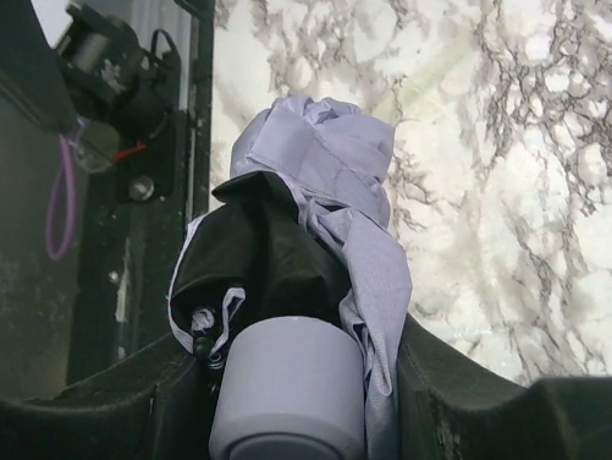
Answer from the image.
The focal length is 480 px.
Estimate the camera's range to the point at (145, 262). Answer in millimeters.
509 mm

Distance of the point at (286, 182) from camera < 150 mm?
yes

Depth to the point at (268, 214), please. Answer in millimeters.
111 mm

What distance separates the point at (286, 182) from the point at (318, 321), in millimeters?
37 mm

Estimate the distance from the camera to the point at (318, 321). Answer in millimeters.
91 mm

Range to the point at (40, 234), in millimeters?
568 mm

